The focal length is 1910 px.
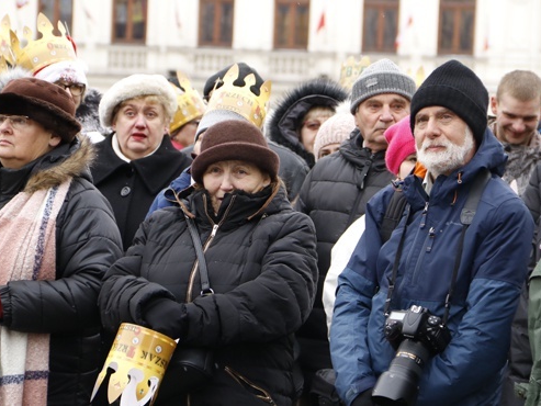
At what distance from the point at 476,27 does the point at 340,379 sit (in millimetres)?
35867

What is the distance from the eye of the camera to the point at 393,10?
139ft

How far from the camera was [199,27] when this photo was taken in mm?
43046

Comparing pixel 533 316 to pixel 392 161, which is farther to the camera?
pixel 392 161

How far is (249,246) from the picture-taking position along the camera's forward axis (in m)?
7.57

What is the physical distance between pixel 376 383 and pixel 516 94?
3845 mm

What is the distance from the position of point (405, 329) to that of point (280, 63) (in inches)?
1414

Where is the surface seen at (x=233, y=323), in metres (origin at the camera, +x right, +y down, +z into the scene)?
(-0.14, 0.45, 7.22)

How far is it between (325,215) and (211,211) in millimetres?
1456

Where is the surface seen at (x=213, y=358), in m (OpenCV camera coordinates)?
(-0.22, 0.60, 7.35)

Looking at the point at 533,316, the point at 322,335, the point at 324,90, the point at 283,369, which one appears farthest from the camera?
the point at 324,90

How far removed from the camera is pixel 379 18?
42519 millimetres

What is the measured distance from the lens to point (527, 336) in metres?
7.03

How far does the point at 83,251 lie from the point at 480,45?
3473 centimetres

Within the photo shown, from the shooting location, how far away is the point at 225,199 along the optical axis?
7685 mm

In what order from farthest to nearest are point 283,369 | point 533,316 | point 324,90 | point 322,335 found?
point 324,90 → point 322,335 → point 283,369 → point 533,316

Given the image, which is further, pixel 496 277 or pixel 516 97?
pixel 516 97

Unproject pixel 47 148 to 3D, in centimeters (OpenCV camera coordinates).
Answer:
(-97, -24, 833)

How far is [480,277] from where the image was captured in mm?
6705

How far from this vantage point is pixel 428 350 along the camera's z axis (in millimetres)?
6661

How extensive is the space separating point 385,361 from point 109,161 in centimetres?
348

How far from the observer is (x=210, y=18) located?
43091 mm
